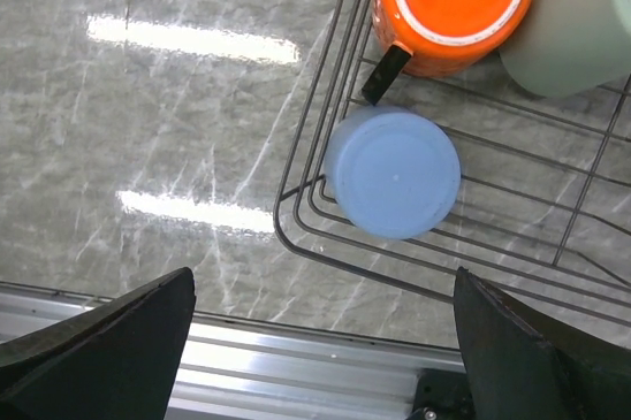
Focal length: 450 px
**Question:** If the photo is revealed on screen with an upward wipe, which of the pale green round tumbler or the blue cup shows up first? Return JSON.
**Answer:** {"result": "the blue cup"}

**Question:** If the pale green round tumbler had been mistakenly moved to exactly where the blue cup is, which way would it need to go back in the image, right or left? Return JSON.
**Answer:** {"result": "right"}

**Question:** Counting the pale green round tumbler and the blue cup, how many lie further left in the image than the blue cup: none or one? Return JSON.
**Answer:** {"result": "none"}

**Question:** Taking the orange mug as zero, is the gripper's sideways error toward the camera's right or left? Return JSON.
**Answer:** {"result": "left"}

